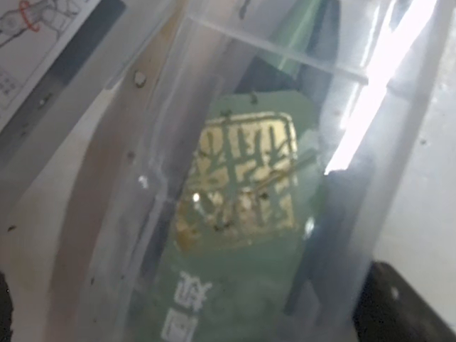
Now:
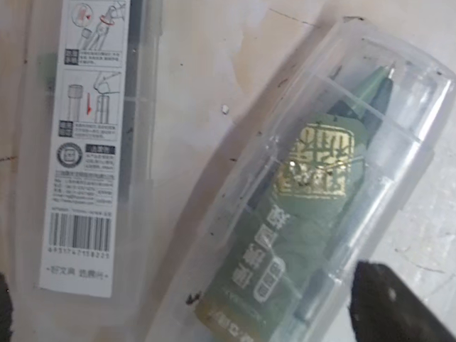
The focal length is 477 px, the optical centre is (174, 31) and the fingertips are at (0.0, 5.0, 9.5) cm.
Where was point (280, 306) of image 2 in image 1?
out of view
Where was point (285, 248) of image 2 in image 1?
[214, 337]
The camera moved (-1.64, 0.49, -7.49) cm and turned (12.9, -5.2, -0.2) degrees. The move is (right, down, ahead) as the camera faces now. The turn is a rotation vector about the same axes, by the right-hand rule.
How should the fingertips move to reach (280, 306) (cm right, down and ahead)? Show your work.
Match in image 1: out of view, so can't triangulate
Estimated depth ≈ 14.1 cm
Right of the camera ≈ 3.2 cm
Down from the camera ≈ 7.6 cm
Offset = (right, down, depth) - fingertips = (3.2, 7.6, 14.1) - (0.0, 5.0, 9.5) = (3.2, 2.6, 4.6) cm
Would the fingertips close on that exact spot? no
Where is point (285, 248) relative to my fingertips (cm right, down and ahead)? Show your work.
Match in image 1: (214, 337)
Lens distortion: small
Without the rotation = (214, 337) rotated by (-12.9, 5.2, 0.2) degrees = (270, 524)
Shift in y = 524 - 248 = 276 px
Pixels from centre = 524 - 31 = 493 px
Depth = (focal length * move down - pixels from centre * move ahead) / shift = (477 * 0.49 - 493 * (-7.49)) / 276 = (233.73 - (-3692.57)) / 276 = 3926.3 / 276 = 14.2 cm
Right of the camera ≈ 3.3 cm
Down from the camera ≈ 6.1 cm
Offset = (right, down, depth) - fingertips = (3.3, 6.1, 14.2) - (0.0, 5.0, 9.5) = (3.3, 1.1, 4.7) cm
Would the fingertips close on that exact spot? no
